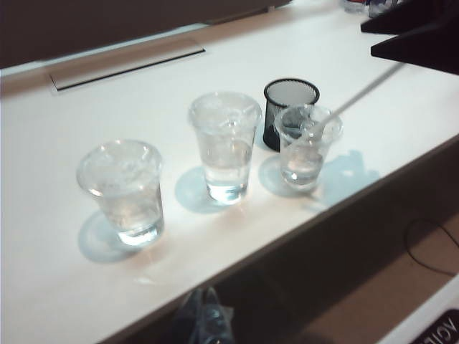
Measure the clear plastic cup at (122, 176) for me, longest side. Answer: Approx. 5.4 in
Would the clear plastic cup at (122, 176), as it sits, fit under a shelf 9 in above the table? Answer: Yes
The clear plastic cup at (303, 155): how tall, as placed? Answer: Approx. 4.4 in
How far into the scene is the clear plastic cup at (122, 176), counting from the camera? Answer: Approx. 14.5 in
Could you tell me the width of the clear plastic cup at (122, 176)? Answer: Approx. 3.2 in
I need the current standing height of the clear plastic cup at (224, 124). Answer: Approx. 5.9 in
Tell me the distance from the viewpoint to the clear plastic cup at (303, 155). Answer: Approx. 18.2 in
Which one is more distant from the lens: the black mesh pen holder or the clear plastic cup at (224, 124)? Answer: The black mesh pen holder
